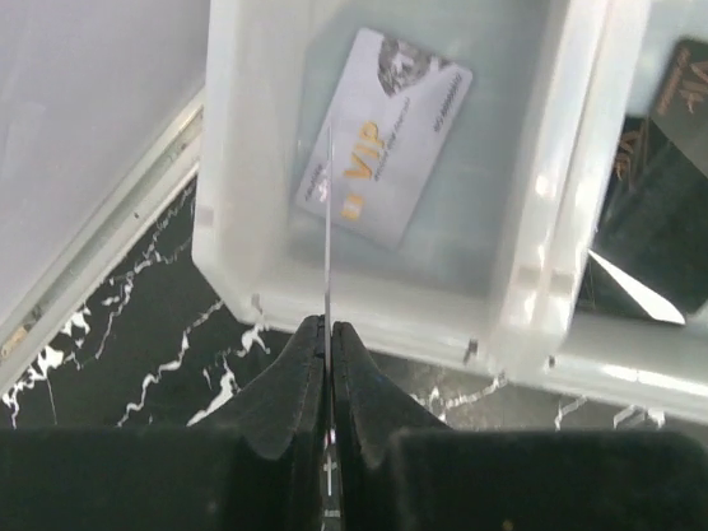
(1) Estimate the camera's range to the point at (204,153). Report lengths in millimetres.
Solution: roughly 188 millimetres
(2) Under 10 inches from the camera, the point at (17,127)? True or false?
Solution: true
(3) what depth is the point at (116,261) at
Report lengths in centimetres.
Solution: roughly 30.0 centimetres
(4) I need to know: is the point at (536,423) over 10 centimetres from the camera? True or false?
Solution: true
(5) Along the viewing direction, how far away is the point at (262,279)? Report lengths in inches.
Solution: roughly 9.6 inches
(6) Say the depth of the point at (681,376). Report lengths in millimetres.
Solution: roughly 208 millimetres
